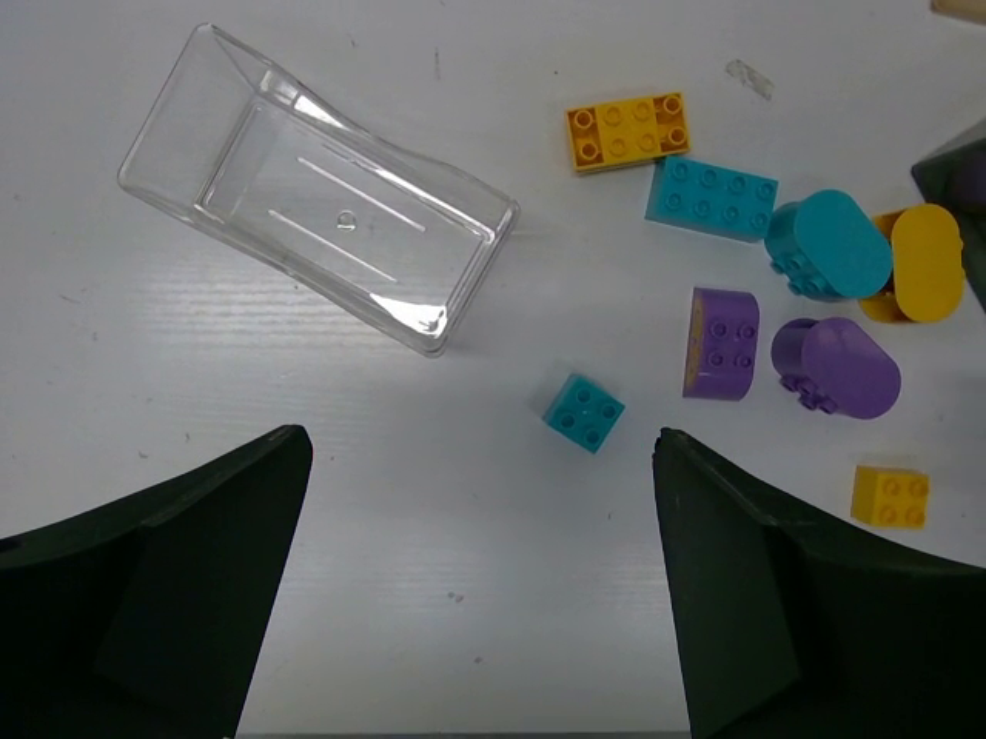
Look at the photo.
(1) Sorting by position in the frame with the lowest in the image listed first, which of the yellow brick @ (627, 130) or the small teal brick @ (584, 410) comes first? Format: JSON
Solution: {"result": "the small teal brick"}
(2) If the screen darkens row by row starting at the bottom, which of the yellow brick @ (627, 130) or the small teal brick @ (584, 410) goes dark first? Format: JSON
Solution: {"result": "the small teal brick"}
